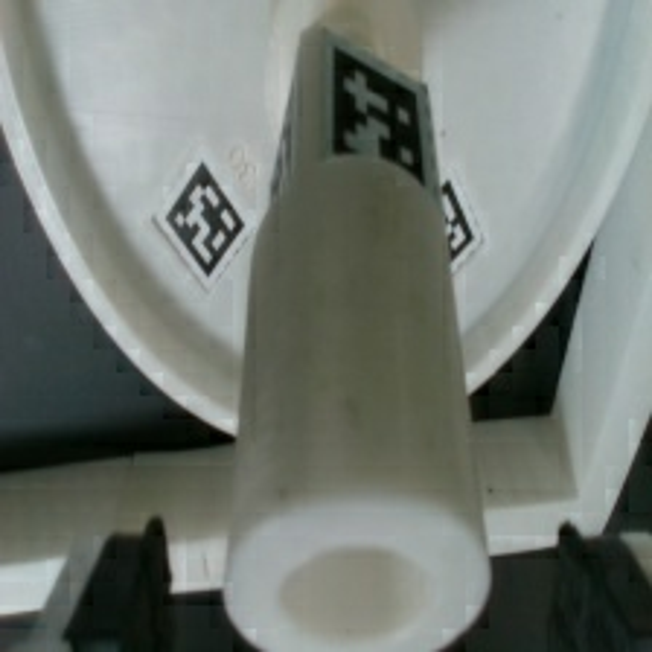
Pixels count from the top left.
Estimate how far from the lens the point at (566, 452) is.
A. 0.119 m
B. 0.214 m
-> B
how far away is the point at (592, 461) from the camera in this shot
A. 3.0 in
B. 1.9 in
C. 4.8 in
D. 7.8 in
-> D
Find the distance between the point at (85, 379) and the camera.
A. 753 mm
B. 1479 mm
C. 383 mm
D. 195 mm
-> D
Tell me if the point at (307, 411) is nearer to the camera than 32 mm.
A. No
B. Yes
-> A
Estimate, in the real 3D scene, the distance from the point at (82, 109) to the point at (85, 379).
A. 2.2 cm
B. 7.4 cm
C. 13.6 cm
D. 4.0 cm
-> B
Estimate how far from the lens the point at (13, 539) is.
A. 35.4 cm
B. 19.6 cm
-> B
